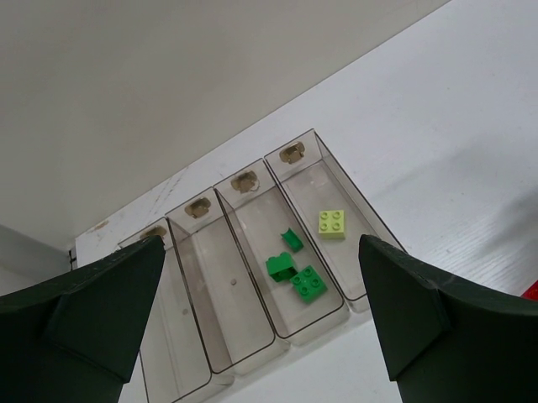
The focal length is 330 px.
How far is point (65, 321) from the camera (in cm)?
8.1
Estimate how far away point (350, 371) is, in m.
0.348
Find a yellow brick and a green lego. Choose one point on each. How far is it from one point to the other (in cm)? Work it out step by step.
Yellow brick: pixel (331, 228), depth ≈ 41.3 cm
Green lego: pixel (308, 285), depth ≈ 38.6 cm
Gap across the image ≈ 7.2 cm
Depth gap = 41.3 - 38.6 = 2.7 cm
Total distance = √(gap across the image² + depth gap²) = √(7.2² + 2.7²) = 7.7 cm
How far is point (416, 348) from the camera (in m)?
0.091
